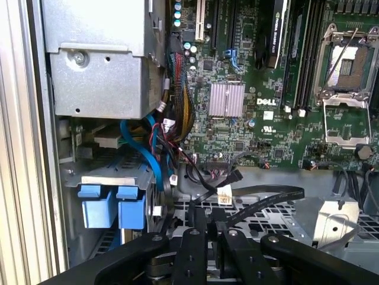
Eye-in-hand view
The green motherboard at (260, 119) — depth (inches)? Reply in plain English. The depth of the green motherboard at (260, 119) is 12.5 in.
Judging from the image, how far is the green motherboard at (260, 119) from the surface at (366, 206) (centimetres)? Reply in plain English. The straight-line distance between the green motherboard at (260, 119) and the surface at (366, 206) is 21.5 cm.
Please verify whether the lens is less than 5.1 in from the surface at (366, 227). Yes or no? No.
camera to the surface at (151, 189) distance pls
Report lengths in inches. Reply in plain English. The depth of the surface at (151, 189) is 8.7 in.
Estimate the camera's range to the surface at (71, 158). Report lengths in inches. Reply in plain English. The surface at (71, 158) appears at a camera distance of 7.8 in.
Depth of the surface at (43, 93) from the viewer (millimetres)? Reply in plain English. The surface at (43, 93) appears at a camera distance of 160 mm.
